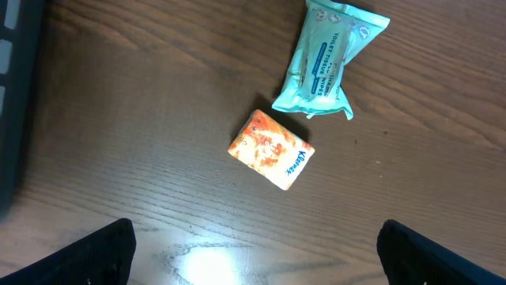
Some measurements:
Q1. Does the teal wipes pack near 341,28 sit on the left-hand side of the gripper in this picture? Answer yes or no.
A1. No.

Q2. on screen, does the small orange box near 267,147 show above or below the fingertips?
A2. Above.

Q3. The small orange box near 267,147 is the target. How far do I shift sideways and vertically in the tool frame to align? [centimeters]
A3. Right: 1.3cm; down: 4.4cm.

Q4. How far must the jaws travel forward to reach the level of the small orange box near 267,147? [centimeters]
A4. 15.7cm.

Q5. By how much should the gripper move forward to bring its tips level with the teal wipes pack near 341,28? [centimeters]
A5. 19.5cm.

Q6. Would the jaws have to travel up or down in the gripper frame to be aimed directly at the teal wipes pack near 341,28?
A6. Up.

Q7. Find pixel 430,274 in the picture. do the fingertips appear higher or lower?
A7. Higher.

